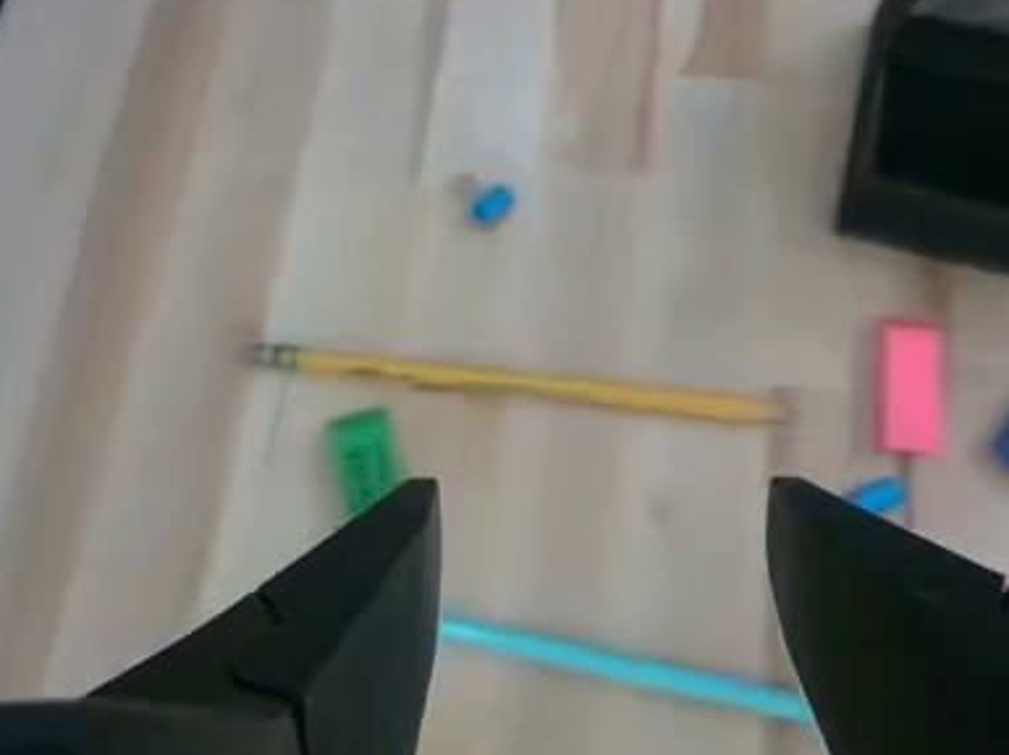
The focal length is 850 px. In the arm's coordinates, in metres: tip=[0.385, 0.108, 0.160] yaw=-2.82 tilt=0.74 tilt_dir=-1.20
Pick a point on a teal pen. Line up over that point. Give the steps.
Teal pen: at (611, 664)
Where the gripper would land: (598, 629)
Error right in the picture: about 0.004 m
Error up in the picture: about -0.011 m
Picture right, in the arm's axes = (cos(yaw), sin(yaw)) = (cos(-2.82), sin(-2.82)) = (-0.949, -0.316)
Picture up, in the arm's axes = (-sin(yaw), cos(yaw)) = (0.316, -0.949)
Move = error right * picture right + error up * picture up = 0.004 * (-0.949, -0.316) + (-0.011) * (0.316, -0.949) = (-0.007, 0.009) m
Goal = tip + move = (0.385, 0.108) + (-0.007, 0.009) = (0.378, 0.117) m
Distance to move = sqrt((-0.007)^2 + 0.009^2) = 0.011 m
Lined up before the move (within 0.02 m)? 0.011 < 0.02, so yes
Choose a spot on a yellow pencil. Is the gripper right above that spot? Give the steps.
Yellow pencil: at (525, 386)
Where the gripper would land: (598, 629)
Error right in the picture: about -0.023 m
Error up in the picture: about 0.078 m
Picture right, in the arm's axes = (cos(yaw), sin(yaw)) = (cos(-2.82), sin(-2.82)) = (-0.949, -0.316)
Picture up, in the arm's axes = (-sin(yaw), cos(yaw)) = (0.316, -0.949)
Move = error right * picture right + error up * picture up = -0.023 * (-0.949, -0.316) + 0.078 * (0.316, -0.949) = (0.046, -0.067) m
Goal = tip + move = (0.385, 0.108) + (0.046, -0.067) = (0.431, 0.041) m
Distance to move = sqrt(0.046^2 + (-0.067)^2) = 0.081 m
Lined up (within 0.02 m)? 0.081 >= 0.02, so no
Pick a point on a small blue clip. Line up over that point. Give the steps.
Small blue clip: at (486, 200)
Where the gripper would land: (598, 629)
Error right in the picture: about -0.039 m
Error up in the picture: about 0.150 m
Picture right, in the arm's axes = (cos(yaw), sin(yaw)) = (cos(-2.82), sin(-2.82)) = (-0.949, -0.316)
Picture up, in the arm's axes = (-sin(yaw), cos(yaw)) = (0.316, -0.949)
Move = error right * picture right + error up * picture up = -0.039 * (-0.949, -0.316) + 0.150 * (0.316, -0.949) = (0.084, -0.130) m
Goal = tip + move = (0.385, 0.108) + (0.084, -0.130) = (0.469, -0.022) m
Distance to move = sqrt(0.084^2 + (-0.130)^2) = 0.155 m
Lined up before the move (within 0.02 m)? 0.155 >= 0.02, so no
